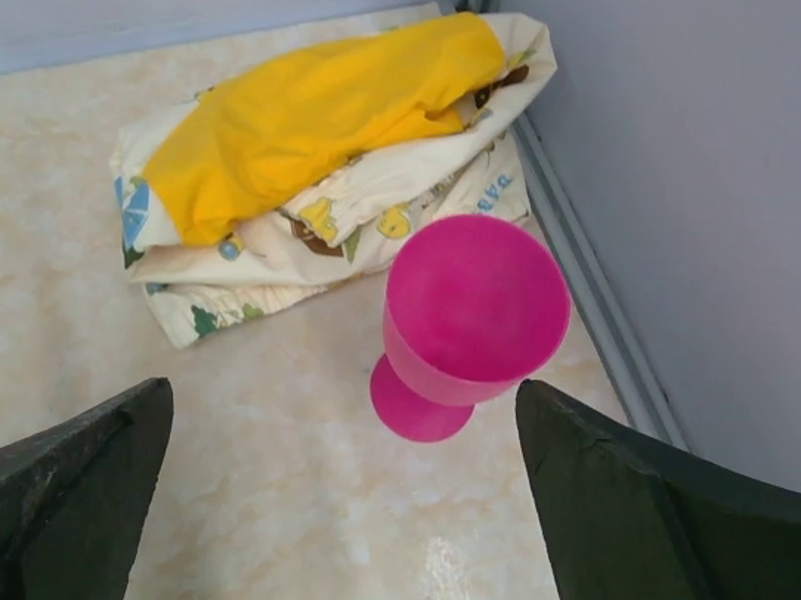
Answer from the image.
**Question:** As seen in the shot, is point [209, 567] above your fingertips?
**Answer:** no

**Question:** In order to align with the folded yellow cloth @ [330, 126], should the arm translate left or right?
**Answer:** left

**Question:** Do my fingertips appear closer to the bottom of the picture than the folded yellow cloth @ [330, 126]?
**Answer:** yes

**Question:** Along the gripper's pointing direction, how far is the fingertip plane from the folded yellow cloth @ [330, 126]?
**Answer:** around 29.4 cm

